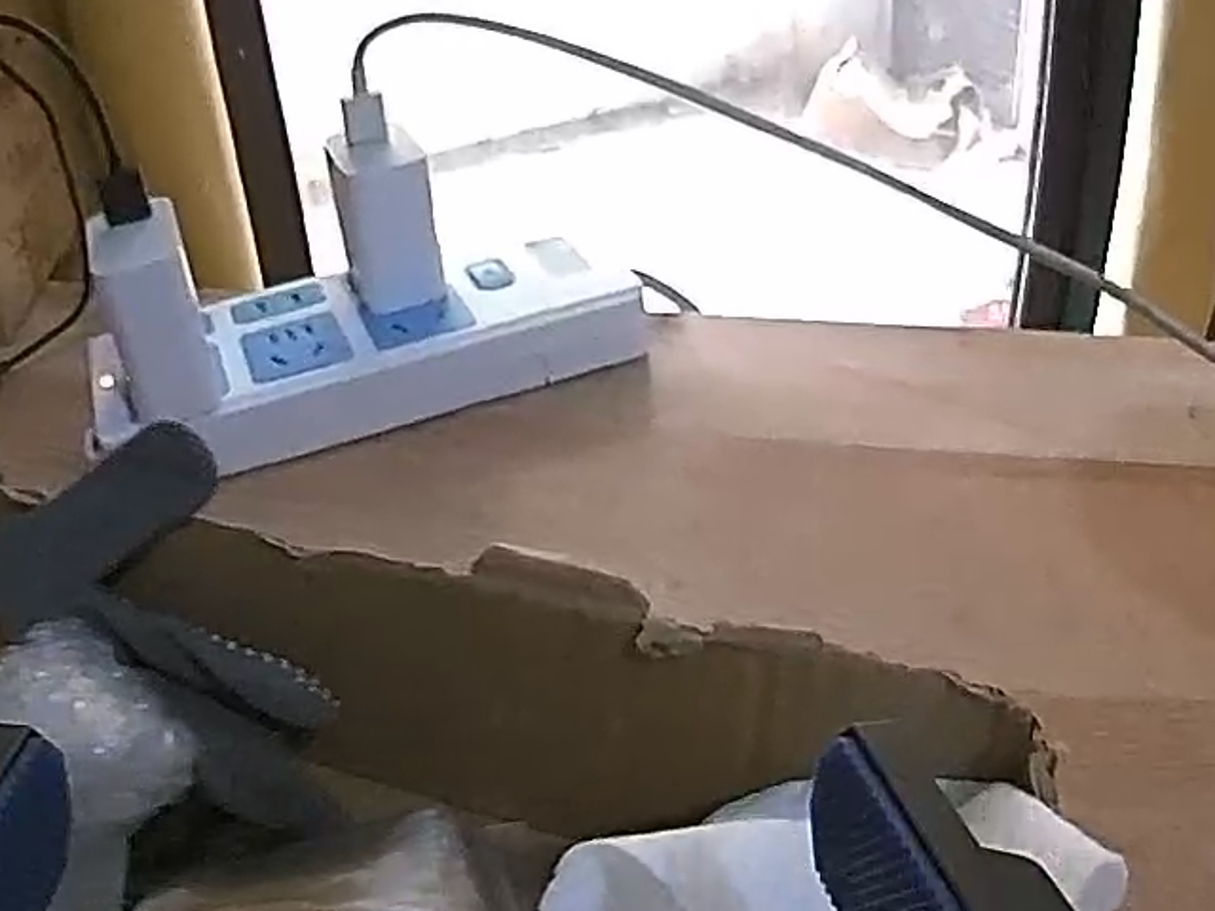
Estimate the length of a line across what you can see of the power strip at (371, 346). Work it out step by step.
True size ≈ 14.3 cm
Edges: (222, 390), (629, 273)
Size in pixels = √((629 - 222)² + (390 - 273)²) = 423 px
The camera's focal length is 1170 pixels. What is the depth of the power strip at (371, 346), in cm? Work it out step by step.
Depth = focal length × true size / size in pixels = 1170 × 14.3 / 423 = 39.6 cm
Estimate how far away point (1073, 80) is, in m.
1.013
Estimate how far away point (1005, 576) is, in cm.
29.2
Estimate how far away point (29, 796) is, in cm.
10.3
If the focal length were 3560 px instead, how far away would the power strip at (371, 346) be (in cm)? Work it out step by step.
Depth = focal length × true size / size in pixels = 3560 × 14.3 / 423 = 120.3 cm
